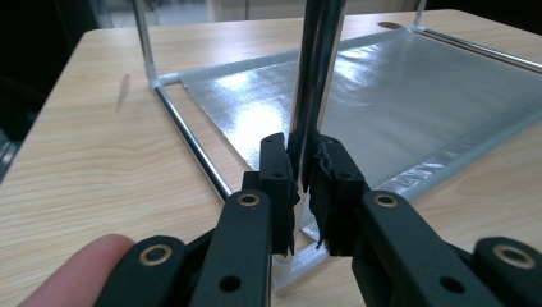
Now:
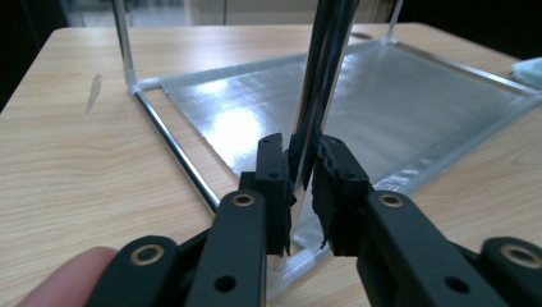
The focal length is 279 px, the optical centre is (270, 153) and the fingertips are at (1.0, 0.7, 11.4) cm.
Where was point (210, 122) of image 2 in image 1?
[226, 115]
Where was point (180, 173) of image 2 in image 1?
[202, 174]
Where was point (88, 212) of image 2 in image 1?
[120, 212]
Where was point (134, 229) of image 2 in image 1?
[165, 229]
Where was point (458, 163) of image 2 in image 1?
[488, 155]
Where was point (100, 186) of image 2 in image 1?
[130, 186]
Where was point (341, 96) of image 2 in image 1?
[362, 87]
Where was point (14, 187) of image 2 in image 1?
[52, 187]
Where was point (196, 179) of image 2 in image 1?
[216, 181]
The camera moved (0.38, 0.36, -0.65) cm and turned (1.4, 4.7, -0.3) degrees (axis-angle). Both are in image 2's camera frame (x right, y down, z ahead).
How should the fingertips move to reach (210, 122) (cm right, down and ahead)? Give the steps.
Same point in image 1: (226, 115)
Lens distortion: small
Corrected for the turn = (226, 115) rotated by (-1.4, -4.7, 0.3) degrees = (203, 121)
Disparity in x = 203 - 210 = -7 px, too small to triangulate
Depth by eye ≈ 27.5 cm
Right of the camera = (x - centre x) × depth / focal length = (210 - 270) × 27.5 / 279 = -5.9 cm
Down from the camera = (y - centre y) × depth / focal length = (122 - 153) × 27.5 / 279 = -3.1 cm
From the fingertips = (right, down, depth) - fingertips = (-5.9, -3.1, 27.5) - (1.0, 0.7, 11.4) = (-6.9, -3.8, 16.1) cm
Would closing now pinch that exact spot? no
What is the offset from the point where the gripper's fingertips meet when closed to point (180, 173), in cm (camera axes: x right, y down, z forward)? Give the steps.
Same point in image 1: (202, 174)
Lens distortion: small
Corrected for the turn = (202, 174) rotated by (-1.4, -4.7, 0.3) degrees = (177, 181)
Disparity in y = 181 - 173 = 8 px, too small to triangulate
Depth by eye ≈ 21.6 cm
Right of the camera = (x - centre x) × depth / focal length = (180 - 270) × 21.6 / 279 = -7.0 cm
Down from the camera = (y - centre y) × depth / focal length = (173 - 153) × 21.6 / 279 = 1.5 cm
From the fingertips = (right, down, depth) - fingertips = (-7.0, 1.5, 21.6) - (1.0, 0.7, 11.4) = (-8.0, 0.8, 10.2) cm
Would closing now pinch that exact spot? no
